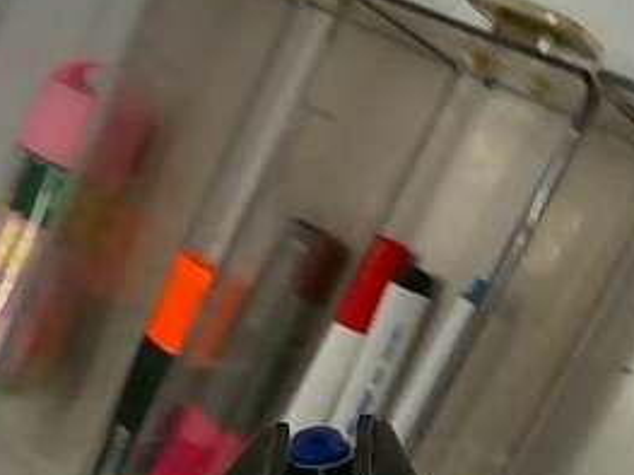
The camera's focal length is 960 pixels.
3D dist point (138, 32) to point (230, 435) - 6.3 inches
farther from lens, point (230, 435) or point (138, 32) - point (138, 32)
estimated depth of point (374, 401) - 11.4 inches
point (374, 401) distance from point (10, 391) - 6.1 inches
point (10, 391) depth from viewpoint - 14.4 inches
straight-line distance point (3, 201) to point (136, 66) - 2.9 inches
